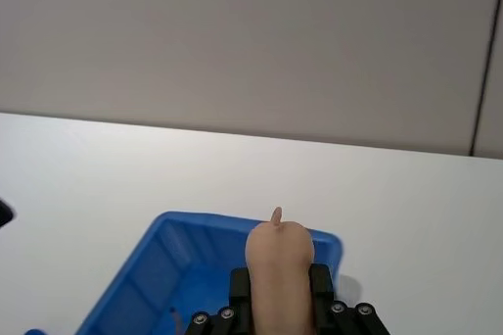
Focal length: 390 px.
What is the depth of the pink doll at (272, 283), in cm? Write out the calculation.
True size: about 2.4 cm
Edge pixels: (250, 285), (309, 281)
Apparent size = sqrt((309 - 250)^2 + (285 - 281)^2) = 59 px
Distance = focal length * true size / apparent size = 390 * 2.4 / 59 = 15.9 cm
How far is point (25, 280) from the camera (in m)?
0.443
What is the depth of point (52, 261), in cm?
45.7
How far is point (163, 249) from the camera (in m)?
0.364
